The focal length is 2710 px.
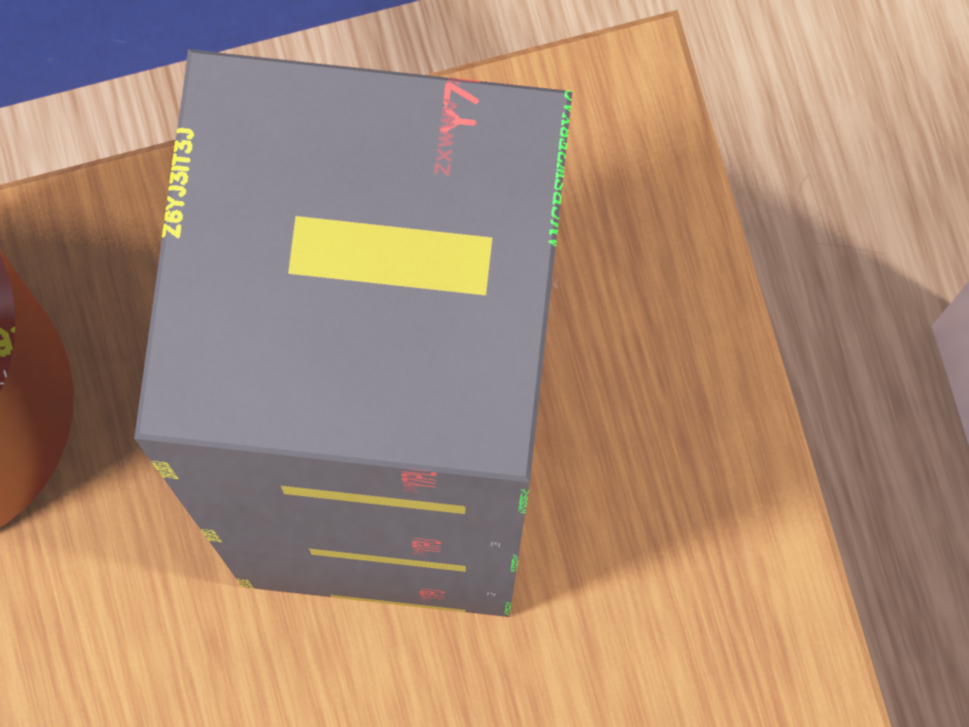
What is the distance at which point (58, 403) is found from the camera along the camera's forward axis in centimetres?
63.2

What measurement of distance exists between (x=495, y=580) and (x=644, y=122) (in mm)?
148

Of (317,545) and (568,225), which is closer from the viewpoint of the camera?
(317,545)

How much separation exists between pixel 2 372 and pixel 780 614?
201 mm

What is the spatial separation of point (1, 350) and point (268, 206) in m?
0.139

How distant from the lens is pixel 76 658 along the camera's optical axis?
649 mm

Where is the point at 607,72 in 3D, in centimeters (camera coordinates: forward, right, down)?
(67.8, 3.1, -7.3)

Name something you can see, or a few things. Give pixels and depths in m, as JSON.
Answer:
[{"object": "box", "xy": [355, 325], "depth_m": 0.443}]

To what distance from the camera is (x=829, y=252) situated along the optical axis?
4.441 ft

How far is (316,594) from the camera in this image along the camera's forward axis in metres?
0.650

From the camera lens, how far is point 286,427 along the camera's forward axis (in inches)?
17.31

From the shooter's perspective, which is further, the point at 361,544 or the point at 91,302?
the point at 91,302

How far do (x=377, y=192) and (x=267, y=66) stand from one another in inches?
1.12

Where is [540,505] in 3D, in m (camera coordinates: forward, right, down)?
(0.657, 0.014, 0.035)

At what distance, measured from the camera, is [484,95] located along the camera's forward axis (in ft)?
1.479

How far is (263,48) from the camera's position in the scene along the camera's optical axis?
137.2 cm

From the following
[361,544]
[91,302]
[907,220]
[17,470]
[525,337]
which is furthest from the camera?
[907,220]

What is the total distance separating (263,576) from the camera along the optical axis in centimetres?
62.3
